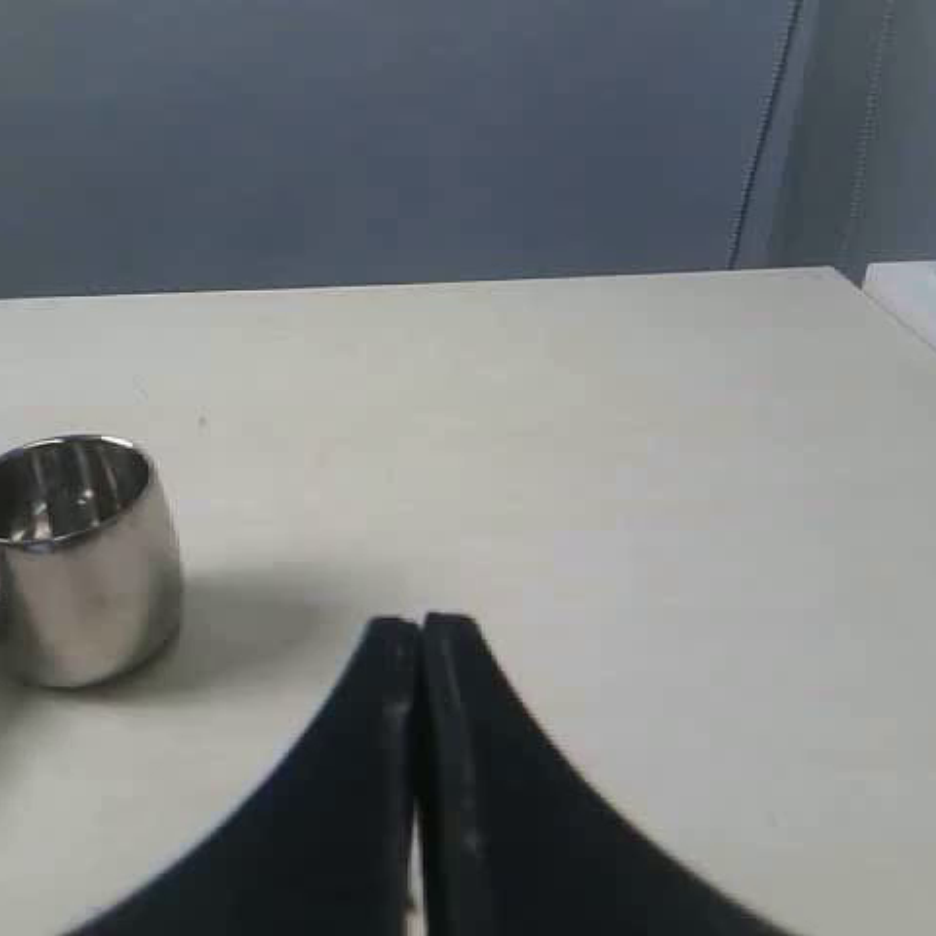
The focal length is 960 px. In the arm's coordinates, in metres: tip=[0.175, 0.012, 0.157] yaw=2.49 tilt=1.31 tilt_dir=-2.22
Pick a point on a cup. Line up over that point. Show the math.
Cup: pixel (71, 556)
Spot straight below the gripper: below the image
Error right in the image ≈ -0.119 m
Error up in the image ≈ 0.161 m
Image right, in the arm's axes = (cos(yaw), sin(yaw)) = (cos(2.49), sin(2.49)) = (-0.795, 0.606)
Image up, in the arm's axes = (-sin(yaw), cos(yaw)) = (-0.606, -0.795)
Move = error right × image right + error up × image up = -0.119 × (-0.795, 0.606) + 0.161 × (-0.606, -0.795) = (-0.003, -0.200) m
Goal = tip + move = (0.175, 0.012) + (-0.003, -0.200) = (0.172, -0.188) m
Length of the move = √((-0.003)² + (-0.200)²) = 0.200 m
Lined up to begin with (within 0.02 m)? 0.200 ≥ 0.02, so no
